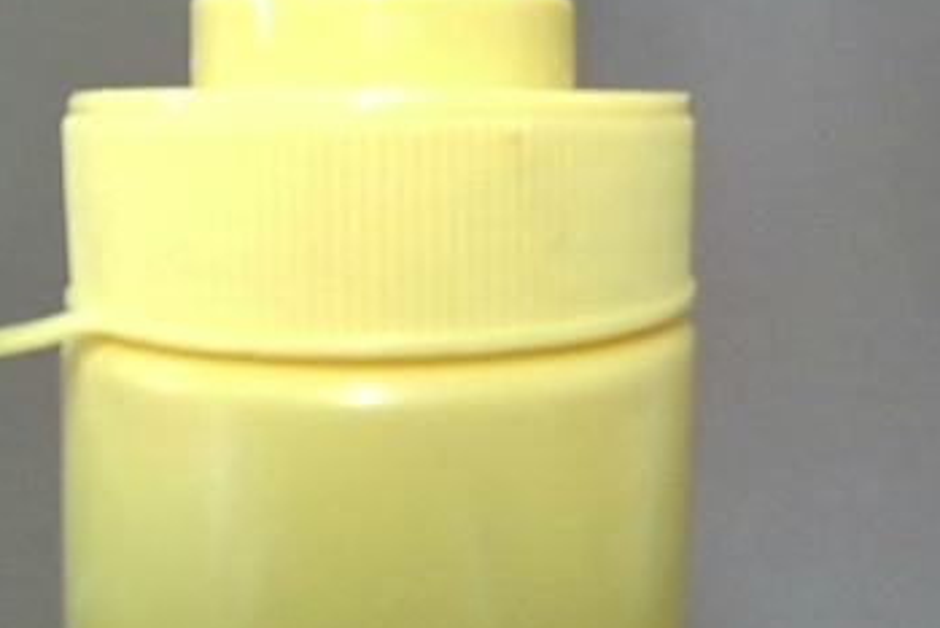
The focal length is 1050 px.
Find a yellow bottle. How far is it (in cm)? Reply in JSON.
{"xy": [378, 386], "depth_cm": 7.5}
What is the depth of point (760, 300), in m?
0.50
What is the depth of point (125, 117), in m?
0.08
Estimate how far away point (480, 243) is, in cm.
7.5
